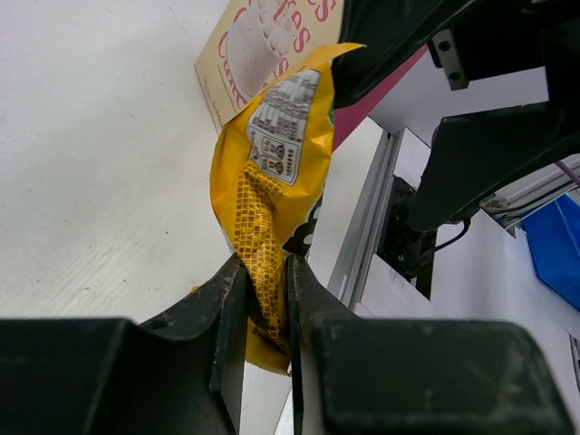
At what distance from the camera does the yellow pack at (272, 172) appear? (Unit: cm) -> 13.4 cm.
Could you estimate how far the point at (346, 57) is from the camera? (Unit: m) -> 0.119 m.
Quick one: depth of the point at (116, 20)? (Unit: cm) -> 46.8 cm.
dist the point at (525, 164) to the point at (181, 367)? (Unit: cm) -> 17.6 cm.
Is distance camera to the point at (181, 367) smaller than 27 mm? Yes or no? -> No.
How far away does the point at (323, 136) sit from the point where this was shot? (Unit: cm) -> 12.8 cm.
